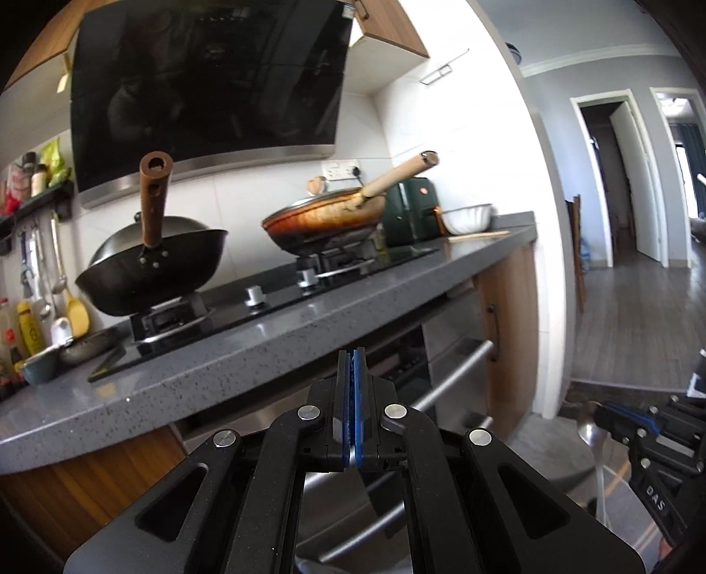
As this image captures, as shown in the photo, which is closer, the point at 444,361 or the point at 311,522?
the point at 311,522

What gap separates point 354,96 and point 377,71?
19.6 centimetres

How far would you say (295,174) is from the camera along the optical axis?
89.1 centimetres

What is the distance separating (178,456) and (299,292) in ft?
1.011

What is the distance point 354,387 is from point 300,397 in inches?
9.53

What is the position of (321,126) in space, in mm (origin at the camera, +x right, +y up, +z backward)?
(-108, 569, -809)

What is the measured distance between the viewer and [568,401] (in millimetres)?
854

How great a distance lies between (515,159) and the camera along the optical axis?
0.704 metres

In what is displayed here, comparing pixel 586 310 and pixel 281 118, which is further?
pixel 586 310

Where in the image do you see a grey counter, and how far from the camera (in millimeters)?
(221, 371), 233 millimeters

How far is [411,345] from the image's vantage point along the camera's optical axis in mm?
424

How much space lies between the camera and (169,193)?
0.651 meters

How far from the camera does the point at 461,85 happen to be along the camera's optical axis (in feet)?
2.377

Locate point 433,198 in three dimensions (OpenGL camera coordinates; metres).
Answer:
(0.311, 0.359, -0.977)

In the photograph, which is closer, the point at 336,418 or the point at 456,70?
the point at 336,418

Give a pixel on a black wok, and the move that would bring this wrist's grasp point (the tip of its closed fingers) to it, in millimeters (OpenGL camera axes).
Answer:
[150, 274], offset (-310, 62, -202)

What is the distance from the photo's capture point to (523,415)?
0.814 m

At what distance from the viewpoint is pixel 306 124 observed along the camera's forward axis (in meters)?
0.774

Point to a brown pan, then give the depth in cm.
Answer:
(322, 221), 53.7 cm

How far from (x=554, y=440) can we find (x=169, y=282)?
4.163 feet
